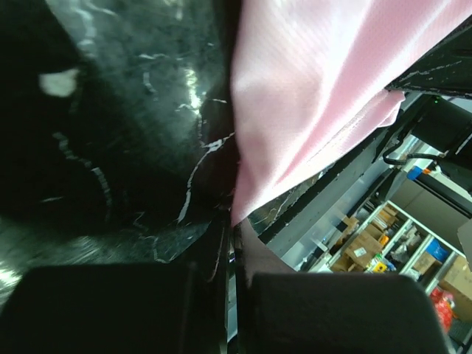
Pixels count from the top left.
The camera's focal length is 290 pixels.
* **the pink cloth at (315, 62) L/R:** right
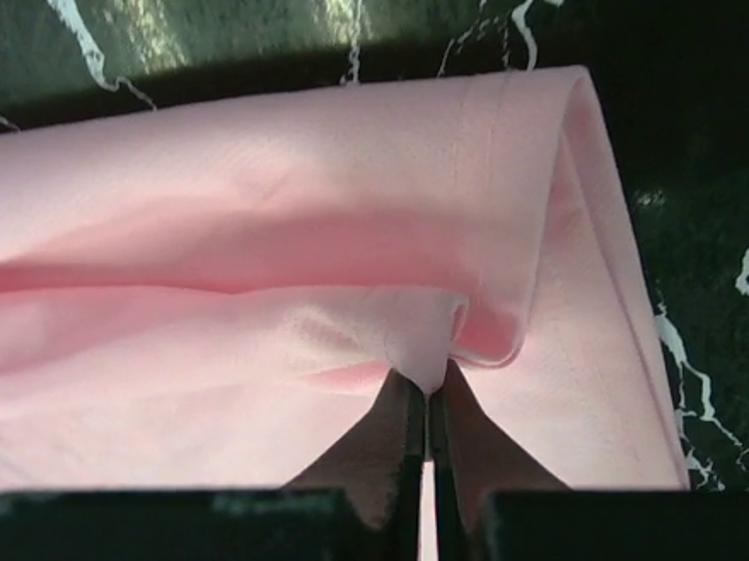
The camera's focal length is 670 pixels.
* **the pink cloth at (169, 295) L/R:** left
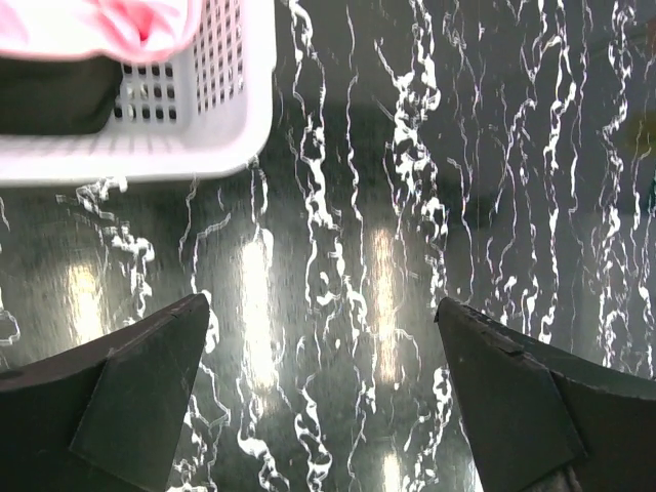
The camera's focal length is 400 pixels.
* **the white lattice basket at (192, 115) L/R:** left
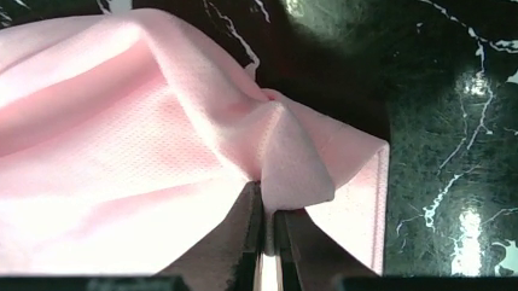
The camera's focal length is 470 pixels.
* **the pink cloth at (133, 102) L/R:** left
